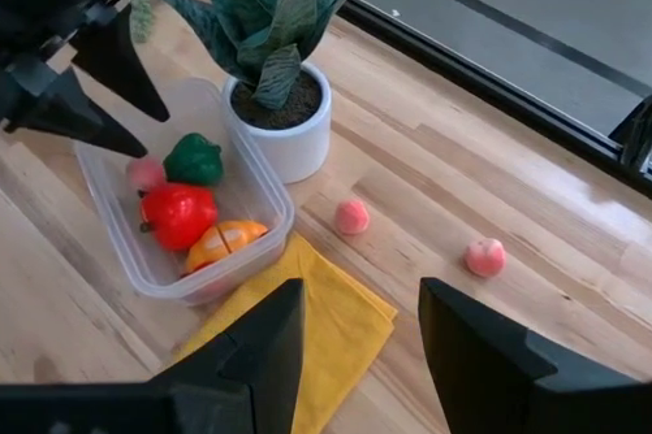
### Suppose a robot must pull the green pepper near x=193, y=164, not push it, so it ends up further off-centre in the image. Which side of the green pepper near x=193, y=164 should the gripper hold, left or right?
Left.

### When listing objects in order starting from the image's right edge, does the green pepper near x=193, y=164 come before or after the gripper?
After.

